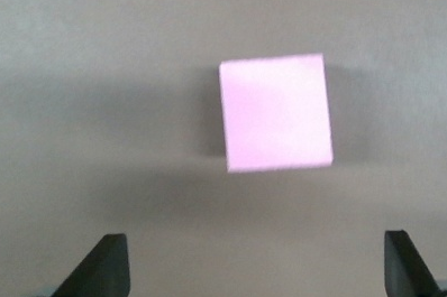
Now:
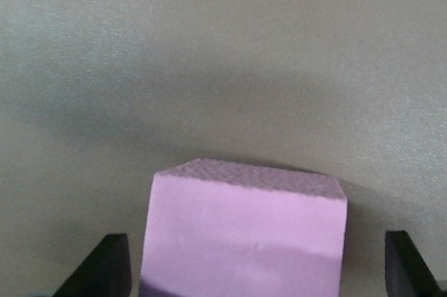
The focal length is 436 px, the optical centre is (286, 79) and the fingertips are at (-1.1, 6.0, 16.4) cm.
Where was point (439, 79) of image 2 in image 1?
out of view
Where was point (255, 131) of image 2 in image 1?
[273, 34]
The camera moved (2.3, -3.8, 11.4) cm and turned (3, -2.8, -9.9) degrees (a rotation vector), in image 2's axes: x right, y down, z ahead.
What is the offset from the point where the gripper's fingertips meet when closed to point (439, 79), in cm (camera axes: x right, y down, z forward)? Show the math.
Same point in image 1: out of view, so can't triangulate
Depth by eye ≈ 18.7 cm
Right of the camera = (x − centre x) × depth / focal length = (439 − 286) × 18.7 / 436 = 6.6 cm
Down from the camera = (y − centre y) × depth / focal length = (79 − 79) × 18.7 / 436 = 0.0 cm
Offset = (right, down, depth) − fingertips = (6.6, 0.0, 18.7) − (-1.1, 6.0, 16.4) = (7.7, -6.0, 2.3) cm
Between the fingers? no
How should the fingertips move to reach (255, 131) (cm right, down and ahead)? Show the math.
Same point in image 1: (273, 34)
Lens distortion: small
Without the rotation = (273, 34) rotated by (-3, 2.8, 9.9) degrees = (300, 57)
Parallax in y = 57 − 131 = -74 px
Pixels from centre = 57 − 79 = -22 px
Depth = (focal length × move down − pixels from centre × move ahead) / parallax = (436 × (-3.8) − (-22) × 11.4) / (-74) = (-1656.8 − (-250.8)) / (-74) = -1406 / (-74) = 19.0 cm
Right of the camera = (x − centre x) × depth / focal length = (255 − 286) × 19.0 / 436 = -1.4 cm
Down from the camera = (y − centre y) × depth / focal length = (131 − 79) × 19.0 / 436 = 2.3 cm
Offset = (right, down, depth) − fingertips = (-1.4, 2.3, 19.0) − (-1.1, 6.0, 16.4) = (-0.3, -3.7, 2.6) cm
Between the fingers? no
